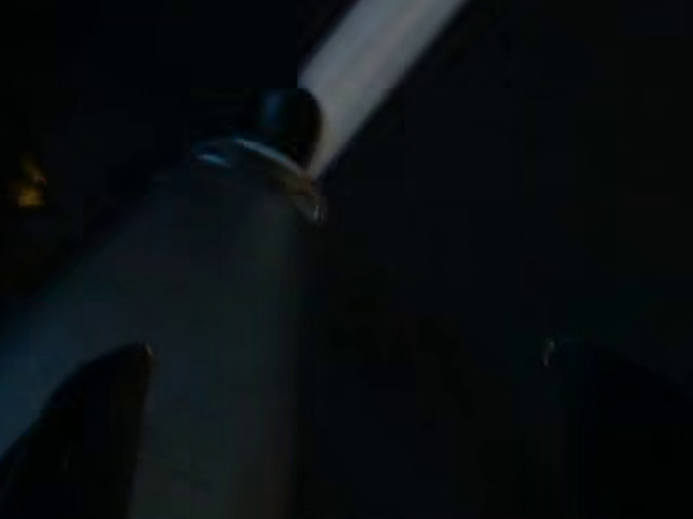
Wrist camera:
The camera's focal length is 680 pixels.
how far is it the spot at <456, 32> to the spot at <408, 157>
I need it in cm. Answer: approximately 9.9 cm
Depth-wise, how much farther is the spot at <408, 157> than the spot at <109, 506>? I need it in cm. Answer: approximately 46.1 cm
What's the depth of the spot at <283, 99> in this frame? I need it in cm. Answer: approximately 51.3 cm
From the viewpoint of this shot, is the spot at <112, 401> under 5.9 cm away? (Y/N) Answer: N
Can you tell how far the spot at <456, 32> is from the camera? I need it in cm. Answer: approximately 51.8 cm
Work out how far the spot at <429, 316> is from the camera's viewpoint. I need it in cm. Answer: approximately 57.7 cm
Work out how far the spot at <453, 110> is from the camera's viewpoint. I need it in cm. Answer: approximately 53.4 cm
